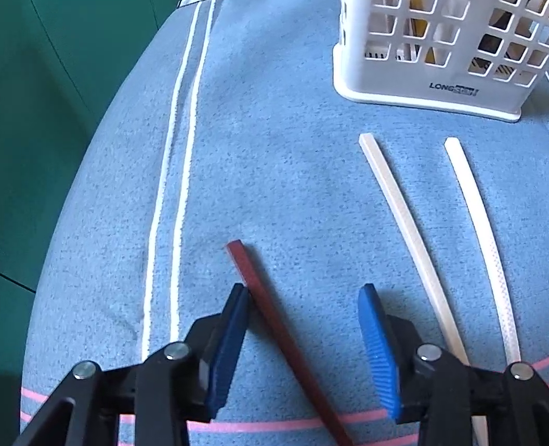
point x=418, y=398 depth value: 2.4 in
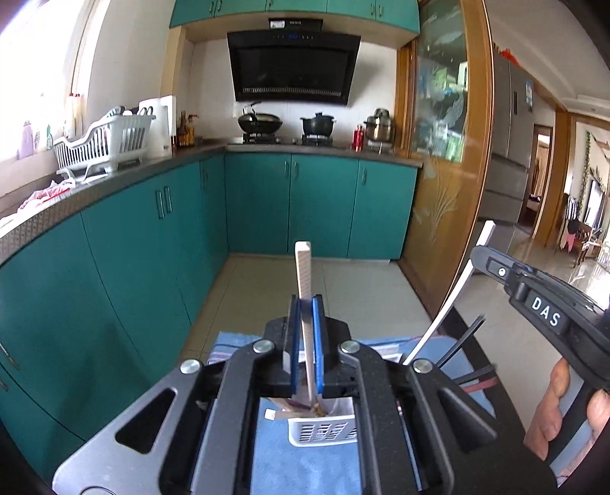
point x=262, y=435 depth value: 10.2 in
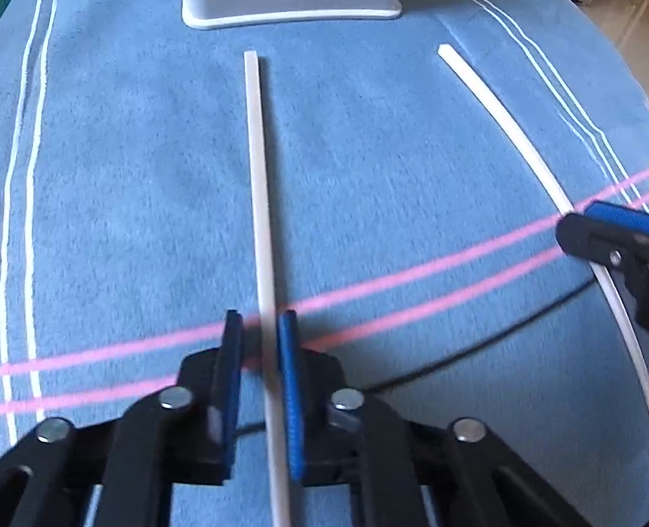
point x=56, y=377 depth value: 4.4 in
